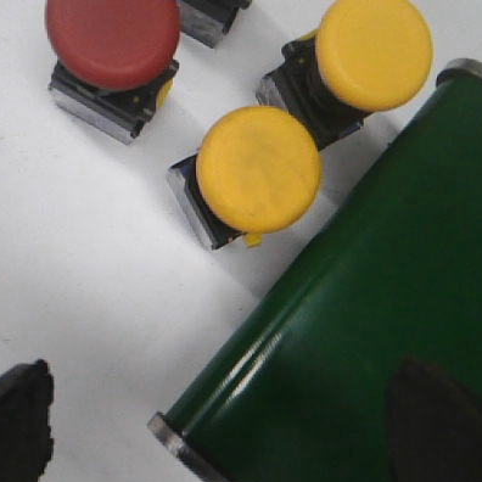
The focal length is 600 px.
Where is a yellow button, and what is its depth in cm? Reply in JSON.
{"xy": [375, 49], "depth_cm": 18.9}
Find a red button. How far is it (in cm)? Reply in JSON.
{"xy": [116, 43], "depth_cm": 17.3}
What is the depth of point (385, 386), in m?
0.19
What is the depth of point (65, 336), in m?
0.24
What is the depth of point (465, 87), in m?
0.20
